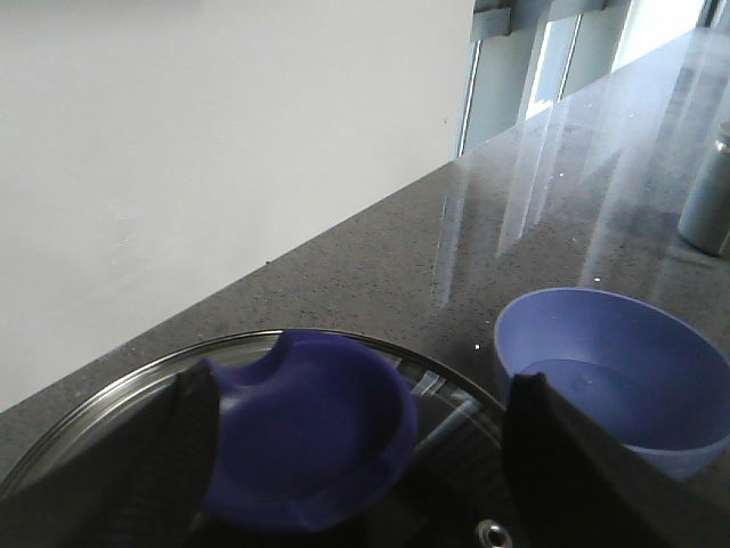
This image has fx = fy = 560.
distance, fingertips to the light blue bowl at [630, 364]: 35.8 centimetres
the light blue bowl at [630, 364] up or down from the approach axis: down
